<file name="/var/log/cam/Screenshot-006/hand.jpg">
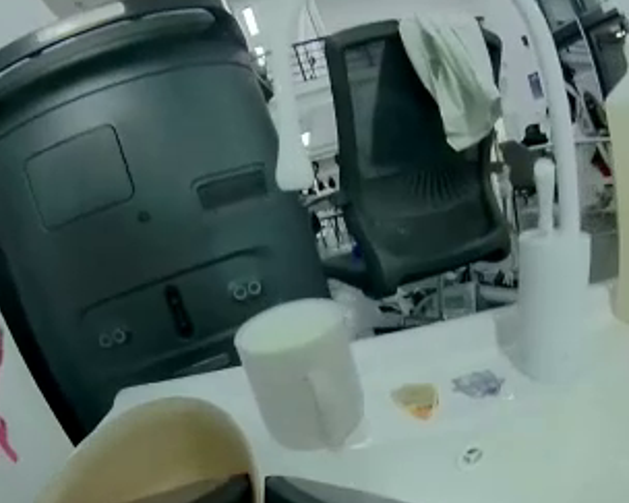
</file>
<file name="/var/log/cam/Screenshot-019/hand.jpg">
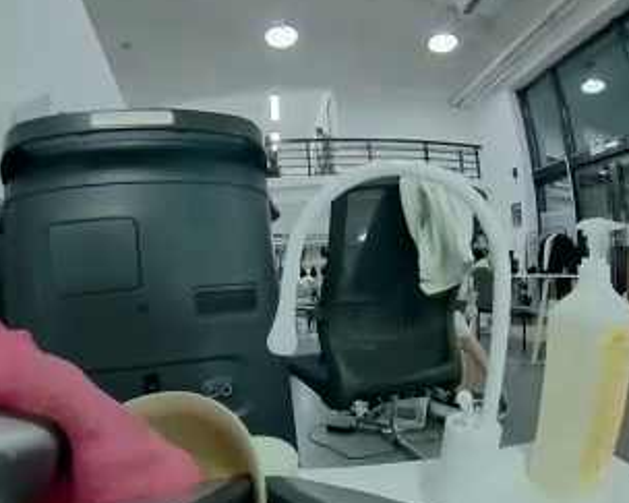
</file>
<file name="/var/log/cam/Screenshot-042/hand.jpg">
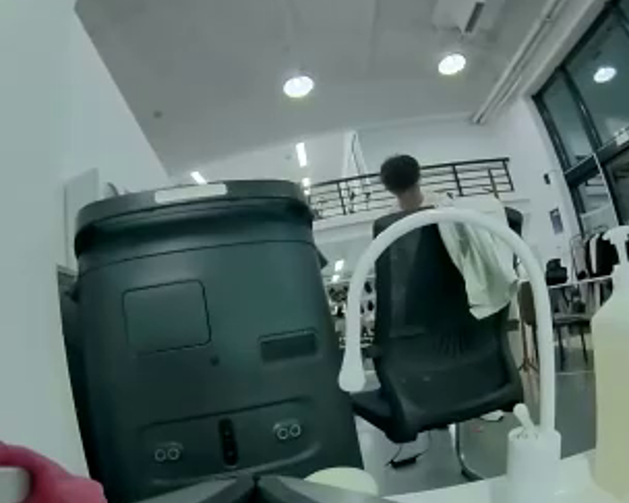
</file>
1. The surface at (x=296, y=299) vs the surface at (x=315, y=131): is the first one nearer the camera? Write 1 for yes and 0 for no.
1
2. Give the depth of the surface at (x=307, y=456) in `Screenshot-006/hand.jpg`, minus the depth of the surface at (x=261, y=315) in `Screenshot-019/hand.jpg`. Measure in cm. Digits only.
-36.5
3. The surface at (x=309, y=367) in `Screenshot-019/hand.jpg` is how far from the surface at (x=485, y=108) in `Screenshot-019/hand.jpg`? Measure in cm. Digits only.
767.3
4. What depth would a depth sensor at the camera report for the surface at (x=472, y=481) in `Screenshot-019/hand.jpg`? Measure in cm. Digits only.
24.7
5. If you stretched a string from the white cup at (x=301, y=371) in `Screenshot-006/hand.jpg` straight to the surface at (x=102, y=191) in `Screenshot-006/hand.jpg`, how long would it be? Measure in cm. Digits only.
41.8
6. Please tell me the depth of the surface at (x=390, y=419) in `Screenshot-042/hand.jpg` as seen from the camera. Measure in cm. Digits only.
79.6
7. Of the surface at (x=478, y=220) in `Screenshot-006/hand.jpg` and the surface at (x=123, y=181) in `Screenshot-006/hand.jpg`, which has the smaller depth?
surface at (x=123, y=181) in `Screenshot-006/hand.jpg`
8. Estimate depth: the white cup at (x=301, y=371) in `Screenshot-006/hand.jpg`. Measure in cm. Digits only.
18.7
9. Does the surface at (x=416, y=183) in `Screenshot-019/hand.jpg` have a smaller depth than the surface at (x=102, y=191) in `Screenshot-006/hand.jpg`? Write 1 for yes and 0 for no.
0
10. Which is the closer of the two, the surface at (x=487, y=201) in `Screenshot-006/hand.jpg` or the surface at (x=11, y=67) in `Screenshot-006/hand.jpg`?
surface at (x=11, y=67) in `Screenshot-006/hand.jpg`
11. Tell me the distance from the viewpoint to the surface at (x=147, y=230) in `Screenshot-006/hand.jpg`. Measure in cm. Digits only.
43.8
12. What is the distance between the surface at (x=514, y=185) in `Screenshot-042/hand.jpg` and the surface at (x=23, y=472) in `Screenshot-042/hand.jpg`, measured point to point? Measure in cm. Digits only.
794.1
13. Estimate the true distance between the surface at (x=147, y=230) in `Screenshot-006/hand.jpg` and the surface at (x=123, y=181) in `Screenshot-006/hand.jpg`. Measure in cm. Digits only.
8.6
